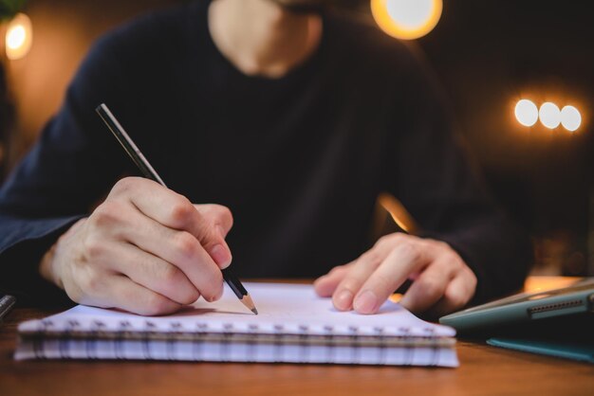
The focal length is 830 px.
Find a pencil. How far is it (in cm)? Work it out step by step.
Location: (157, 179)
Edges: (99, 107), (256, 314)
Span in pixels = √((256 - 99)² + (314 - 107)²) = 260 px
Actual span ≈ 14.4 cm
Depth = focal length · actual span / span in pixels = 830 · 14.4 / 260 = 46.0 cm
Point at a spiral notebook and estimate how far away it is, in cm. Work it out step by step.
Location: (246, 333)
Edges: (18, 329), (454, 333)
Span in pixels = √((454 - 18)² + (333 - 329)²) = 436 px
Actual span ≈ 21.7 cm
Depth = focal length · actual span / span in pixels = 830 · 21.7 / 436 = 41.3 cm
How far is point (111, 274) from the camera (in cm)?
45.9
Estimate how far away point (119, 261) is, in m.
0.45
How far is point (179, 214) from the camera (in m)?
0.44
